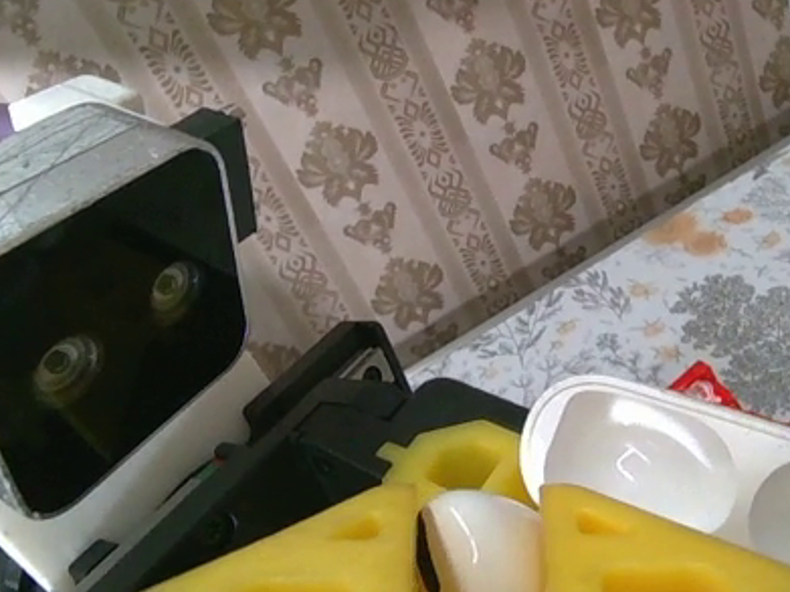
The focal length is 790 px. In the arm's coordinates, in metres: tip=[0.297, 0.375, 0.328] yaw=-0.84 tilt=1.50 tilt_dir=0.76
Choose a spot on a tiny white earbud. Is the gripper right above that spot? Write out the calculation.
Tiny white earbud: at (477, 540)
Where the gripper would land: (478, 528)
Error right in the picture ≈ 0.002 m
Error up in the picture ≈ -0.007 m
Picture right, in the arm's axes = (cos(yaw), sin(yaw)) = (cos(-0.84), sin(-0.84)) = (0.667, -0.745)
Picture up, in the arm's axes = (-sin(yaw), cos(yaw)) = (0.745, 0.667)
Move = error right * picture right + error up * picture up = 0.002 * (0.667, -0.745) + (-0.007) * (0.745, 0.667) = (-0.004, -0.006) m
New position = tip + move = (0.297, 0.375) + (-0.004, -0.006) = (0.293, 0.369) m
Distance to move = sqrt((-0.004)^2 + (-0.006)^2) = 0.007 m
Lined up (within 0.02 m)? 0.007 < 0.02, so yes
